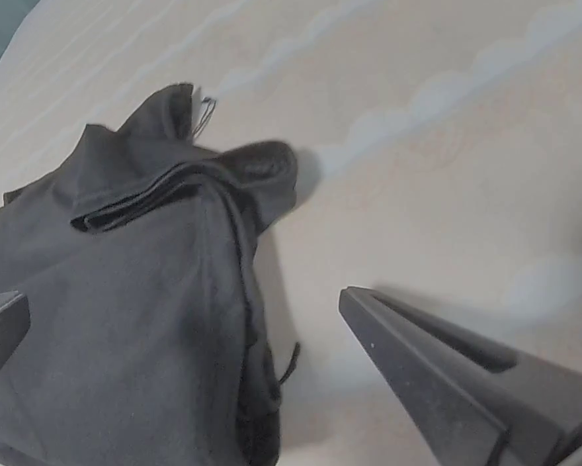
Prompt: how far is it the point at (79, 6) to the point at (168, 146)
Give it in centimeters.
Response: 56.7

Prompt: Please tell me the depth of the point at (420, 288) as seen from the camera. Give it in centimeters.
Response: 11.3

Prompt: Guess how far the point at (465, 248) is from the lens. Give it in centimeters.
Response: 11.0

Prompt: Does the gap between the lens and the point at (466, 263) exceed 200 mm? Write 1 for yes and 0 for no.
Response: 0

